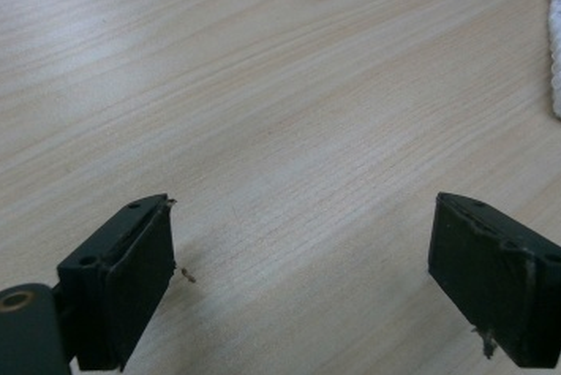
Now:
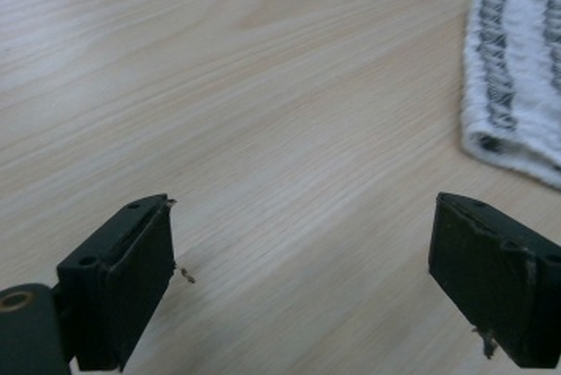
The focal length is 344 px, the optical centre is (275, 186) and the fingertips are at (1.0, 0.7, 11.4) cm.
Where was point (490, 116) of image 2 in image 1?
out of view
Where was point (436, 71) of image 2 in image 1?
[520, 38]
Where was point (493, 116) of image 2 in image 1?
out of view
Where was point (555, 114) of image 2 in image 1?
out of view
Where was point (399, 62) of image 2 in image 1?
[479, 29]
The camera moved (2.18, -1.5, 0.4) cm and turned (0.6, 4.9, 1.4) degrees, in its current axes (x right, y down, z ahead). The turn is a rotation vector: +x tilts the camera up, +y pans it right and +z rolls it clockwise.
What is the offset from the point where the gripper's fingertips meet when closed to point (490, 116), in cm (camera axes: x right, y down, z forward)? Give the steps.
In image 1: out of view, so can't triangulate
Depth by eye ≈ 14.3 cm
Right of the camera = (x - centre x) · depth / focal length = (490 - 275) · 14.3 / 344 = 8.9 cm
Down from the camera = (y - centre y) · depth / focal length = (116 - 186) · 14.3 / 344 = -2.9 cm
From the fingertips = (right, down, depth) - fingertips = (8.9, -2.9, 14.3) - (1.0, 0.7, 11.4) = (7.9, -3.6, 2.9) cm
If I closed now, would that point be between the fingertips? no
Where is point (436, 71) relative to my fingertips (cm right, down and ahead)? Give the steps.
In image 1: (520, 38)
Lens distortion: small
Without the rotation = (520, 38) rotated by (-0.6, -4.9, -1.4) degrees = (474, 45)
Shift in x = 474 - 436 = 38 px
Pixels from centre = 474 - 275 = 199 px
Depth = (focal length · move right - pixels from centre · move ahead) / shift = (344 · 2.18 - 199 · 0.4) / 38 = (749.92 - 79.6) / 38 = 670.32 / 38 = 17.6 cm
Right of the camera = (x - centre x) · depth / focal length = (436 - 275) · 17.6 / 344 = 8.2 cm
Down from the camera = (y - centre y) · depth / focal length = (71 - 186) · 17.6 / 344 = -5.9 cm
From the fingertips = (right, down, depth) - fingertips = (8.2, -5.9, 17.6) - (1.0, 0.7, 11.4) = (7.2, -6.6, 6.2) cm
If I closed now, would that point be between the fingertips? no
